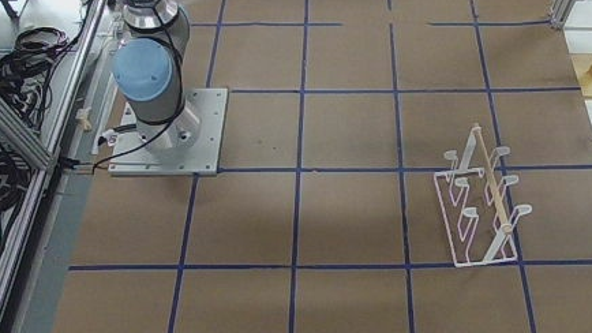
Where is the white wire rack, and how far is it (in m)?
(480, 221), 1.110 m
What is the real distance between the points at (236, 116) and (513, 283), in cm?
75.9
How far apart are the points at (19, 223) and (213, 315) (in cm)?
126.9
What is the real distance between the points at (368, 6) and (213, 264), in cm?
86.5
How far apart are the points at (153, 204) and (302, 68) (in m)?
0.518
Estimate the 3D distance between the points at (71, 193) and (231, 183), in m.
1.258
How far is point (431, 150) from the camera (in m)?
1.200
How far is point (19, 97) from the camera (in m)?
2.072
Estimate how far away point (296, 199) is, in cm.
114.1
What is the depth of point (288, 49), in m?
1.369
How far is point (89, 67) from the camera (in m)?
2.286
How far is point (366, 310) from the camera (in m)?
1.013
